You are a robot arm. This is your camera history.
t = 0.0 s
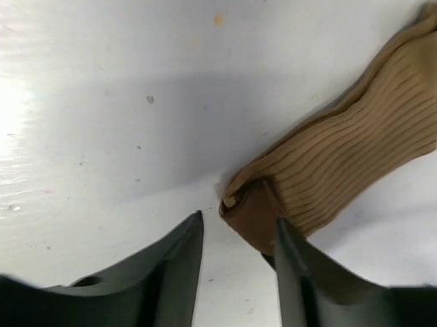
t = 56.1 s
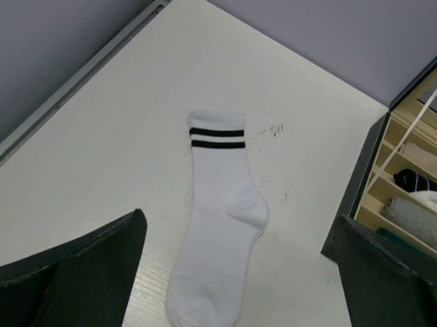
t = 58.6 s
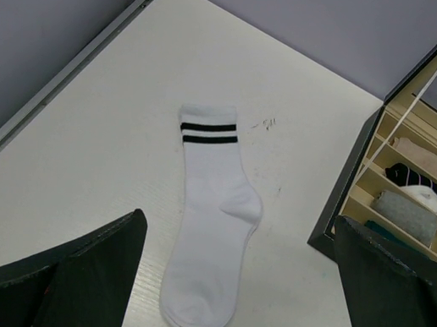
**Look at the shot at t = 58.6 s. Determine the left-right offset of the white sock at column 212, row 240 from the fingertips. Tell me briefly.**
Probably 1.6 inches to the left.

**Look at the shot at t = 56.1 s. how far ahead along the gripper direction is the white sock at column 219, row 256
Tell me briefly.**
3.6 inches more.

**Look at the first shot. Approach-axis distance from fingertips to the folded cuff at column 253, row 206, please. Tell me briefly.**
Close to 1.0 inches.

